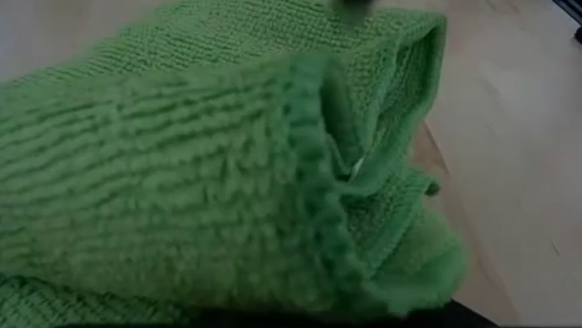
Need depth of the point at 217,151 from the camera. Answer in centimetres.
6.1 centimetres.
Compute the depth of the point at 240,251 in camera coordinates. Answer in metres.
0.062 metres.
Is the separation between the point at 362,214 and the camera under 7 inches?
Yes.
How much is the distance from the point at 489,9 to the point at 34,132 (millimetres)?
268 millimetres.
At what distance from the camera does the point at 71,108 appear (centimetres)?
7.6 centimetres.
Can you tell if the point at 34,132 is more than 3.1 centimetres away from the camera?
Yes.
